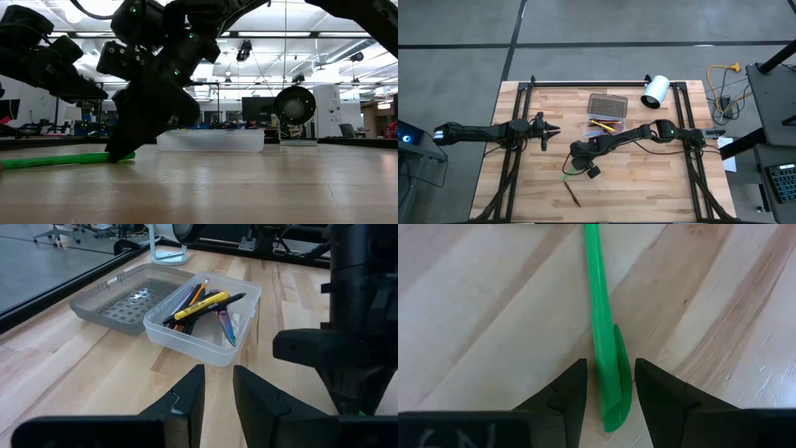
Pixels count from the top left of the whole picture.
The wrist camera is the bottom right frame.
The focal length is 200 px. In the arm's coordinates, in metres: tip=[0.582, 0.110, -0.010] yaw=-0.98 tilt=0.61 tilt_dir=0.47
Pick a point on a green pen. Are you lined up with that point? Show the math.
Green pen: at (598, 330)
Spot straight below the gripper: (615, 368)
Gap right in the image ≈ -0.010 m
Gap up in the image ≈ 0.019 m
Image right, in the arm's axes = (cos(yaw), sin(yaw)) = (cos(-0.98), sin(-0.98)) = (0.557, -0.830)
Image up, in the arm's axes = (-sin(yaw), cos(yaw)) = (0.830, 0.557)
Move = gap right · image right + gap up · image up = -0.010 · (0.557, -0.830) + 0.019 · (0.830, 0.557) = (0.010, 0.019) m
New position = tip + move = (0.582, 0.110) + (0.010, 0.019) = (0.592, 0.129) m
Distance to move = √(0.010² + 0.019²) = 0.021 m
Lined up (within 0.02 m)? 0.021 ≥ 0.02, so no
